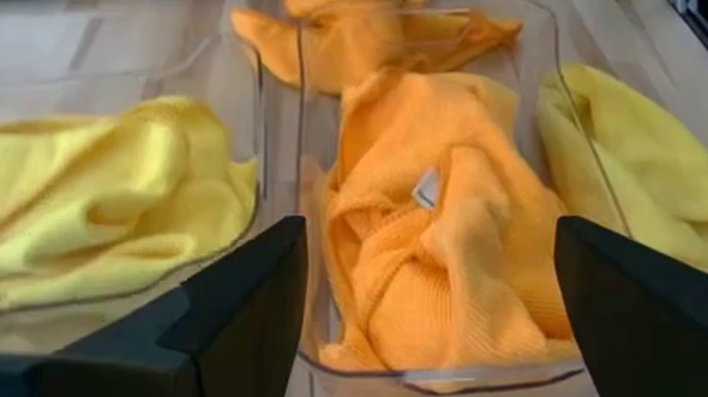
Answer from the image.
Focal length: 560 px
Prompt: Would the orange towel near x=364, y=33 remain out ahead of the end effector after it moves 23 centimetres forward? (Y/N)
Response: Y.

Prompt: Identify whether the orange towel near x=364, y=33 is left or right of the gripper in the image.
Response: left

